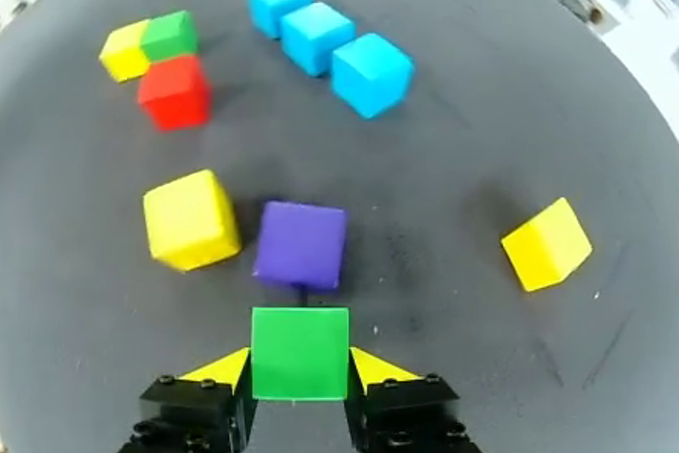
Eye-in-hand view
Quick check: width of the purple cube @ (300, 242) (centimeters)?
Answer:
3.0 cm
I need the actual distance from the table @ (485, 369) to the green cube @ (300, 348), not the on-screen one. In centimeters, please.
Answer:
9.6 cm
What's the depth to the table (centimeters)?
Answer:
12.7 cm
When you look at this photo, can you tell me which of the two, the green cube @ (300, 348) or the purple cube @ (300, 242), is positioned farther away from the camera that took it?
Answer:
The purple cube
